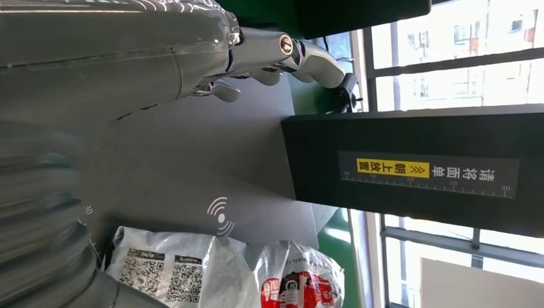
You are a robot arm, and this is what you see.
Query: How far does the camera sit from the spot at 444,138?
Result: roughly 302 millimetres
Query: What distance separates the spot at 417,138 from the camera?
Result: roughly 315 millimetres
Query: How far from the camera would you say the spot at 510,187 is?
Result: roughly 287 millimetres
Query: Could you estimate how far the spot at 506,165 is from the camera?
Result: roughly 282 millimetres
Query: How far off is the spot at 466,119 from whoever took this picture?
Result: roughly 287 millimetres
Query: Depth of the spot at 430,119 from the viewer?
Result: roughly 303 millimetres
Query: The spot at 435,138 is how far from the camera?
Result: roughly 307 millimetres
Query: How far off is the spot at 510,187 from the spot at 430,119?
Result: roughly 107 millimetres
